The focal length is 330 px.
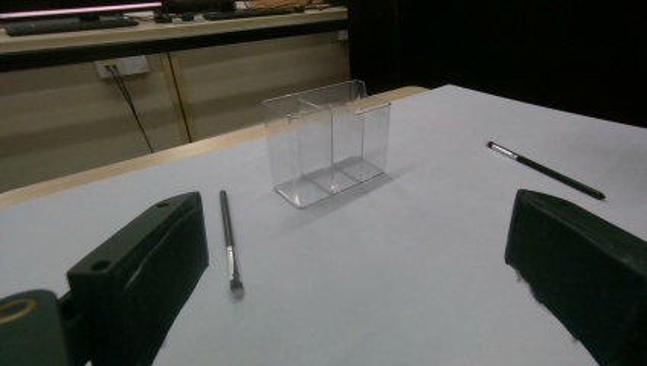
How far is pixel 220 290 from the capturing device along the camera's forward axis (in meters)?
0.253

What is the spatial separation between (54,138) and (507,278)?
4.939 feet

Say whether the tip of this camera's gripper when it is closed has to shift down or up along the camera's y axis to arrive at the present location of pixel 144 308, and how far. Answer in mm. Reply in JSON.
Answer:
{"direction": "down", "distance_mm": 17}

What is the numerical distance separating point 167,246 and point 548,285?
0.291ft

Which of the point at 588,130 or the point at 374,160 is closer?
the point at 374,160

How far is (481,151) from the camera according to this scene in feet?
1.459

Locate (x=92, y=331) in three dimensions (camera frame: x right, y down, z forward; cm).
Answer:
(-4.1, 2.7, 5.9)

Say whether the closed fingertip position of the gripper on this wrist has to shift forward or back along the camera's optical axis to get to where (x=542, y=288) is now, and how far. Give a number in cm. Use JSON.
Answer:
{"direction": "back", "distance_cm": 3.4}

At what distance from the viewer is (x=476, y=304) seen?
23.6cm

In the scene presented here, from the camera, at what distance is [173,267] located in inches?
2.94

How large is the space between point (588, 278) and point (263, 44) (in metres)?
1.706

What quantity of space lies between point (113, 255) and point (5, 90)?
1472mm

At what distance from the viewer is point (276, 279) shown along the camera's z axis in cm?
26.1

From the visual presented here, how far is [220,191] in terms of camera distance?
366mm

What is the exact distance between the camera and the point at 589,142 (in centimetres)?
45.5

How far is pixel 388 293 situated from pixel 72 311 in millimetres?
219

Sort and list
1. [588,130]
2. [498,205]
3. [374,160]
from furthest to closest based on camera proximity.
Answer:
[588,130] > [374,160] > [498,205]

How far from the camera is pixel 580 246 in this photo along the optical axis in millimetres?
69

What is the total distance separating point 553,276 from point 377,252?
0.696 ft

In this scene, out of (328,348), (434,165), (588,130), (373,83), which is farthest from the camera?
(373,83)

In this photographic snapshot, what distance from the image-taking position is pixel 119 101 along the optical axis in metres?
1.296

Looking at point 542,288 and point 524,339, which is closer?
point 542,288

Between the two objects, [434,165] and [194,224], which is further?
[434,165]

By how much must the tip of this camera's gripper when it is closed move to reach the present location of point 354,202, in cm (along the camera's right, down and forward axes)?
(2.3, 1.3, 23.8)

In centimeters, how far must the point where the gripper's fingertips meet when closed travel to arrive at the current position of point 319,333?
14.2

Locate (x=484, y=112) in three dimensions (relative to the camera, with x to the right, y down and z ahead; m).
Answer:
(0.277, -0.123, 0.571)

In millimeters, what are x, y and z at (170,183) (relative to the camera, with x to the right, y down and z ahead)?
(-184, 1, 394)
